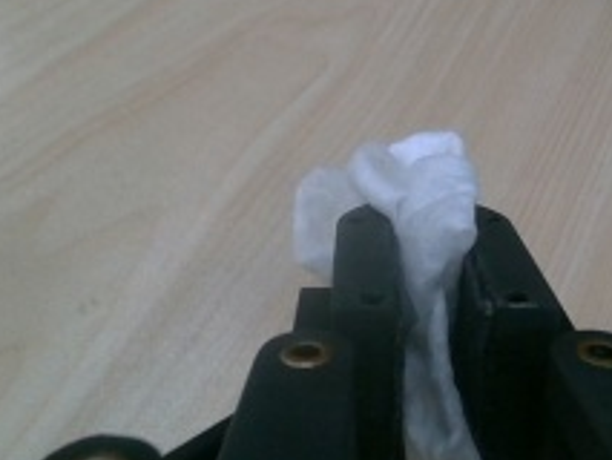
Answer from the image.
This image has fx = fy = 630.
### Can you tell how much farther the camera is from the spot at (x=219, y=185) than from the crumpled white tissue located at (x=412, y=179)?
57 millimetres.

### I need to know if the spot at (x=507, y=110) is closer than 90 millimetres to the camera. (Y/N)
N.

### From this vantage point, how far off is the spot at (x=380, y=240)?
93 millimetres.

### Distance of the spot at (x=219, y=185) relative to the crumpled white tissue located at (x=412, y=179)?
69 millimetres.

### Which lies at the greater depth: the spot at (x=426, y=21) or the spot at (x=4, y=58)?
The spot at (x=426, y=21).

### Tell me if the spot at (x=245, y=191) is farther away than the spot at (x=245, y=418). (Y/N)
Y.

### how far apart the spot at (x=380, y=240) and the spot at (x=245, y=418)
39 millimetres.

